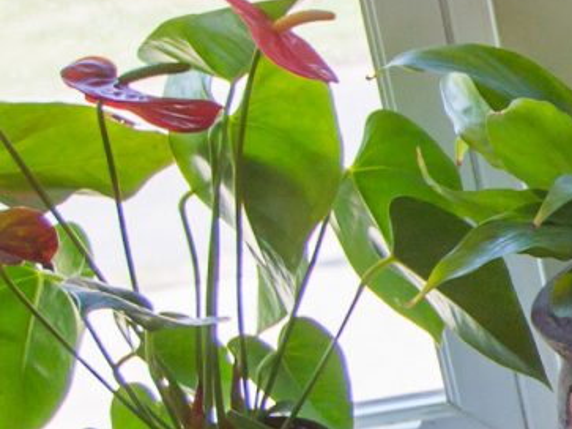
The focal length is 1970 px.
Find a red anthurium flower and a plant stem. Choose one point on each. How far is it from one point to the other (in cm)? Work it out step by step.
Red anthurium flower: pixel (137, 101), depth ~ 105.8 cm
Plant stem: pixel (117, 196), depth ~ 119.3 cm
Gap in the image plane ~ 6.1 cm
Depth gap = 119.3 - 105.8 = 13.5 cm
Straight-line distance = sqrt(gap in the image plane**2 + depth gap**2) = sqrt(6.1**2 + 13.5**2) = 14.8 cm
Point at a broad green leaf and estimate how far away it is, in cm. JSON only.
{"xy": [509, 82], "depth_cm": 115.2}
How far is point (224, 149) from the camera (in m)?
1.182
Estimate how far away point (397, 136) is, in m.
1.245
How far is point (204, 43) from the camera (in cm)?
117.3
